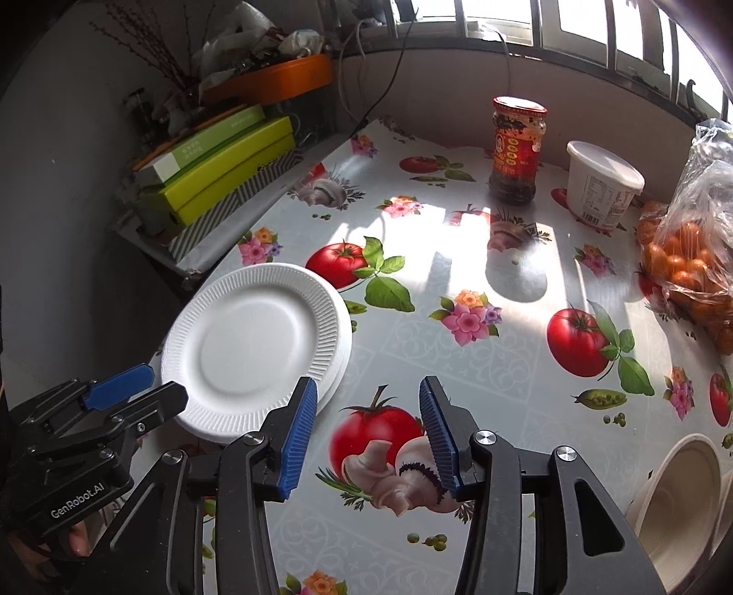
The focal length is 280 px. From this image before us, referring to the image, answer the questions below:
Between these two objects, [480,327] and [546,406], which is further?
[480,327]

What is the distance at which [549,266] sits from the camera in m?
0.244

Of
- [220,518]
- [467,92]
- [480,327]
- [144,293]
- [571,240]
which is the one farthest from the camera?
[144,293]

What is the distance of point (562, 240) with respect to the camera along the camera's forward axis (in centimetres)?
26.3

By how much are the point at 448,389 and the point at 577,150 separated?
32.9cm

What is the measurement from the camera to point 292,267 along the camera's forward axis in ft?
0.867

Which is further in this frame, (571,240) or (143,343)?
(143,343)

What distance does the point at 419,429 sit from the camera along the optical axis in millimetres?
179

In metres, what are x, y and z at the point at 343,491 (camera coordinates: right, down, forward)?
(-0.015, 0.121, 0.161)

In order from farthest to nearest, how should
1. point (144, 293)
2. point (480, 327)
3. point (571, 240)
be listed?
point (144, 293) → point (571, 240) → point (480, 327)

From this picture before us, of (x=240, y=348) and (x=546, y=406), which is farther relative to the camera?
(x=240, y=348)

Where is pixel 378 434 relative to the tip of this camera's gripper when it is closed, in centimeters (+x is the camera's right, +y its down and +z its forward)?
(0.7, 4.8, 5.3)

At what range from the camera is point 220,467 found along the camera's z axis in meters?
0.062

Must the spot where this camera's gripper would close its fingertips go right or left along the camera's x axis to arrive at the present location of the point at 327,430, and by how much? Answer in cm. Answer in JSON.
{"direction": "left", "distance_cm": 2.9}

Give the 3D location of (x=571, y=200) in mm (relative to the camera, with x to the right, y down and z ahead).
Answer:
(279, -151, 286)

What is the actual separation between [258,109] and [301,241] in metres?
0.336

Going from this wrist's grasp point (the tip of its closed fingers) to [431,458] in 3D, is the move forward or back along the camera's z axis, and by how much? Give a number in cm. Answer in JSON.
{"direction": "forward", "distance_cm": 3.7}

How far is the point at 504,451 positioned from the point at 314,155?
1.968ft

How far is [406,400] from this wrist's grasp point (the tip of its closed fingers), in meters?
0.075

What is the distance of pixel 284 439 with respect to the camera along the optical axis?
0.077 m

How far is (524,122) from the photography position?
221 millimetres

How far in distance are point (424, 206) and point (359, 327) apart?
18.9 centimetres

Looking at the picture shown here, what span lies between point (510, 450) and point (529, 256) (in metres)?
0.247

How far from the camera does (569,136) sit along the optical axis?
0.332 metres

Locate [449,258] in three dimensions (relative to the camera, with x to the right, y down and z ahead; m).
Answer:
(0.083, -0.053, 0.270)

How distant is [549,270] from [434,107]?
0.417 metres

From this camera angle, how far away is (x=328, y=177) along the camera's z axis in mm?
376
